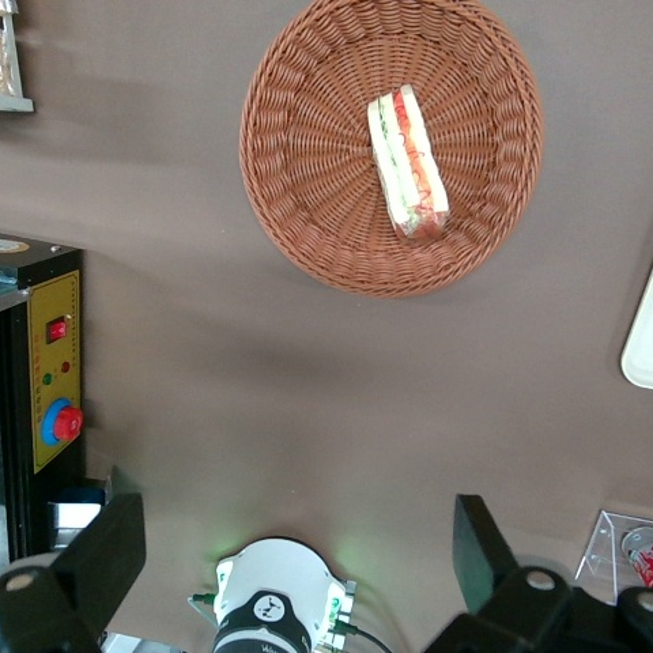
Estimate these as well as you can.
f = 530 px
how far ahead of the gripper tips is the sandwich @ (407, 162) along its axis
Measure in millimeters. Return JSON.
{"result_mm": 337}
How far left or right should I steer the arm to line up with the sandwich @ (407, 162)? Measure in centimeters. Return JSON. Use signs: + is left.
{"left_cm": -7.2}
